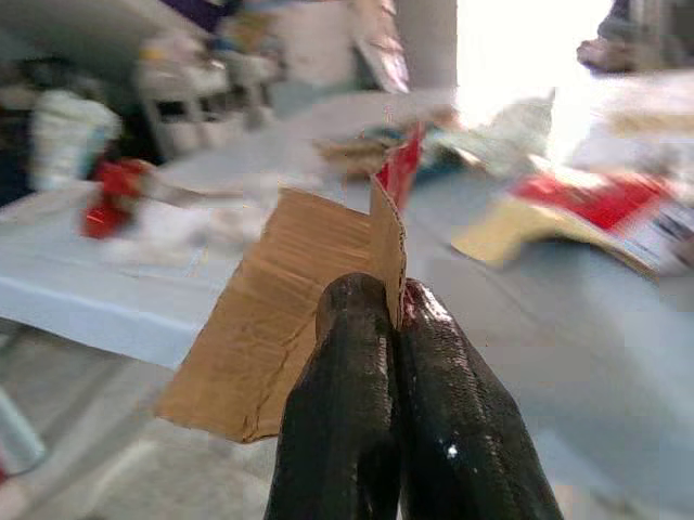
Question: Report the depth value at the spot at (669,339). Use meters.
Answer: Its depth is about 0.181m.

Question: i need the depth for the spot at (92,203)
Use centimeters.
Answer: Looks like 35.6cm.

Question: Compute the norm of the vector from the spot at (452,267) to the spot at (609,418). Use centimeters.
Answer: I get 11.7cm.

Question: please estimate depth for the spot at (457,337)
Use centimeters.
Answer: It's roughly 7.1cm from the lens.

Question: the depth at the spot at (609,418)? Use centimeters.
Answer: Its depth is about 15.3cm.

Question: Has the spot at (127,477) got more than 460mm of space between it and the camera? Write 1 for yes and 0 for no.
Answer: 1

